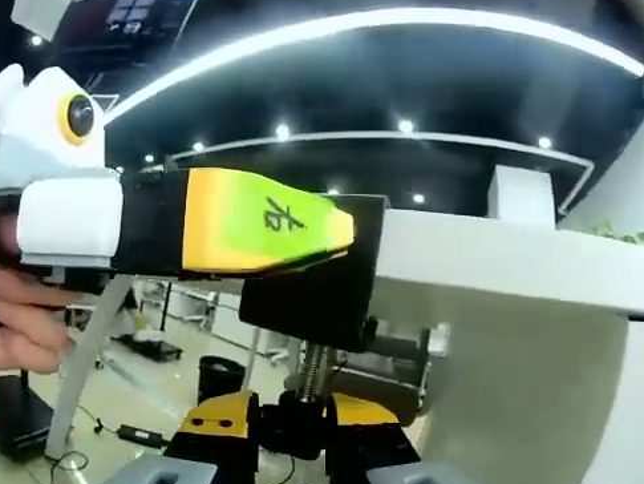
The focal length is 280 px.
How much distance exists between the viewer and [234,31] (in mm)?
2133

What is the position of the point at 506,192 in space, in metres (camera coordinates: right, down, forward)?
(2.107, -0.592, 2.661)

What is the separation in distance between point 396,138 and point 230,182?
3.682 m

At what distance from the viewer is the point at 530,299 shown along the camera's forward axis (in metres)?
0.075

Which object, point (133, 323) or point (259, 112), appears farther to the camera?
point (259, 112)

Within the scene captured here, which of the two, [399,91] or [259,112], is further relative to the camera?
[259,112]

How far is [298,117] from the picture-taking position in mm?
3369

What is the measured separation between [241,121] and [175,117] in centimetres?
109.0

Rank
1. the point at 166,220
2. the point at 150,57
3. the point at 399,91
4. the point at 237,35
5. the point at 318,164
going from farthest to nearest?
1. the point at 318,164
2. the point at 399,91
3. the point at 237,35
4. the point at 150,57
5. the point at 166,220

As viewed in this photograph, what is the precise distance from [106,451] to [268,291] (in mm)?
1094

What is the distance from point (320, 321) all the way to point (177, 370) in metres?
2.056

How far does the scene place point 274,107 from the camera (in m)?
3.243

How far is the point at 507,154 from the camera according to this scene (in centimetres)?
279.8

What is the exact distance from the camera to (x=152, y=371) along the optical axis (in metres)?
1.458

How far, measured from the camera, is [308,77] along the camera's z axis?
2690 millimetres

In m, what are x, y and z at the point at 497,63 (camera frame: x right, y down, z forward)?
(1.640, -1.651, 1.803)

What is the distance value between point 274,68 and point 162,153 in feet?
10.196

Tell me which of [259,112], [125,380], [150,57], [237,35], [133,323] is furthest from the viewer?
[259,112]

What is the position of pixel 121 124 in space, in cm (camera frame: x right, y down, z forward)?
(-335.7, -210.7, 359.3)

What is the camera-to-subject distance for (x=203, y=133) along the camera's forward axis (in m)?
3.949

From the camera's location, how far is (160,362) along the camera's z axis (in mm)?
1669

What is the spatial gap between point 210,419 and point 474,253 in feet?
0.336

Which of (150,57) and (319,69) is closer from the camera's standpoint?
(150,57)
